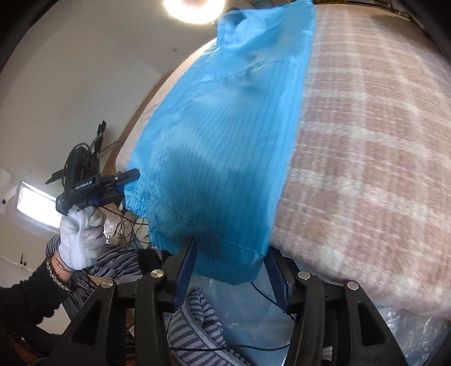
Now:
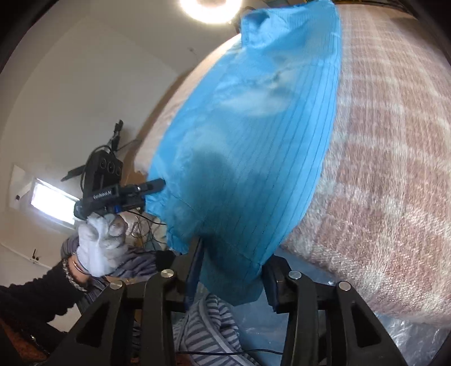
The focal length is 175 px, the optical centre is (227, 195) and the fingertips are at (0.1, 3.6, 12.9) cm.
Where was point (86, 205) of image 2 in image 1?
[68, 198]
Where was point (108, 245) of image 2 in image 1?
[89, 235]
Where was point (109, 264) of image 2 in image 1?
[90, 254]
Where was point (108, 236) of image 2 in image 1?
[88, 226]
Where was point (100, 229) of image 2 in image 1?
[80, 220]
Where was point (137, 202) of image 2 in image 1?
[115, 195]
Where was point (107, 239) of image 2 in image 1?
[87, 229]
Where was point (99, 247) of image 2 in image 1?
[80, 238]
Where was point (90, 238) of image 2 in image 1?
[71, 230]
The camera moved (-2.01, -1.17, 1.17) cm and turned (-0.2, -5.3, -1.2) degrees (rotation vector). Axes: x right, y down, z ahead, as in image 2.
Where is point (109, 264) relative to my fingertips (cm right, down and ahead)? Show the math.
Same point in image 1: (90, 254)
Lens distortion: too large to triangulate
Estimated depth ≈ 24.7 cm
Right of the camera ≈ -21.7 cm
Down from the camera ≈ 12.6 cm
From the fingertips = (right, down, depth) - fingertips = (-21.7, 12.6, 24.7) - (0.1, 3.6, 12.9) = (-21.8, 9.0, 11.8) cm
Between the fingers? no
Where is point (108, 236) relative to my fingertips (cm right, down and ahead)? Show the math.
Same point in image 1: (88, 226)
Lens distortion: too large to triangulate
Estimated depth ≈ 23.8 cm
Right of the camera ≈ -20.1 cm
Down from the camera ≈ 6.8 cm
From the fingertips = (right, down, depth) - fingertips = (-20.1, 6.8, 23.8) - (0.1, 3.6, 12.9) = (-20.2, 3.2, 10.9) cm
Between the fingers? no
